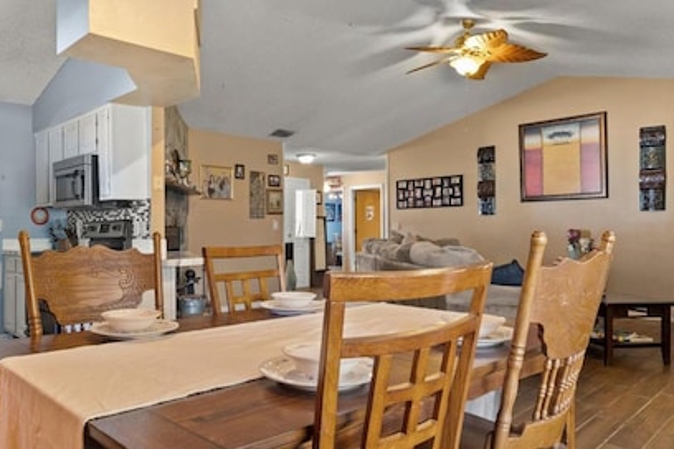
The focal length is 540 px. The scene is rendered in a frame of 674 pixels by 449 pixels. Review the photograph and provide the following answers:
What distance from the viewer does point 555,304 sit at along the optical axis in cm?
125

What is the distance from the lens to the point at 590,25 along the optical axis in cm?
478

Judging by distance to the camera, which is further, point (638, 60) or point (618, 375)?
point (638, 60)

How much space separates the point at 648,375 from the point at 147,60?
3.86 m

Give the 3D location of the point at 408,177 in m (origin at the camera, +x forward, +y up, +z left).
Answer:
(8.90, 0.75, -1.13)

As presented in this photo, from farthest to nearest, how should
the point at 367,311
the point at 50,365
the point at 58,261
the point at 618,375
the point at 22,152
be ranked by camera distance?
the point at 22,152, the point at 618,375, the point at 367,311, the point at 58,261, the point at 50,365

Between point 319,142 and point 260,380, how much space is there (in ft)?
22.4

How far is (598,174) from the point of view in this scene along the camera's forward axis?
709 centimetres

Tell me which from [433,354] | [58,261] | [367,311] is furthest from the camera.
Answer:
[367,311]

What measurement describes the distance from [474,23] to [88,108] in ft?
11.2

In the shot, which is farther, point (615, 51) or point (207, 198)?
point (207, 198)

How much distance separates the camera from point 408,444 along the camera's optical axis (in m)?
0.93

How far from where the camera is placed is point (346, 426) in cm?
93

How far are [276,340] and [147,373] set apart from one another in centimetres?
43

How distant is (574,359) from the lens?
1.40m

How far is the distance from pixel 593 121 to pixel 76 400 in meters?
7.34

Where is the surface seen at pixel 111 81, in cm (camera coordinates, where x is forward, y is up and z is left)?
(398, 109, 173)

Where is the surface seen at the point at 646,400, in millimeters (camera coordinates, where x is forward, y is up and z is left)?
(3388, -1060, -1835)

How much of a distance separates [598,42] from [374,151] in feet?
13.0

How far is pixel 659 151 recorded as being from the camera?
21.8 ft

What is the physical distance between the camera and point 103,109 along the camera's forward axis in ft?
13.3

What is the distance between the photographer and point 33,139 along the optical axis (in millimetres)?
4991

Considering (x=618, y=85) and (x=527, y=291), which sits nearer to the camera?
(x=527, y=291)
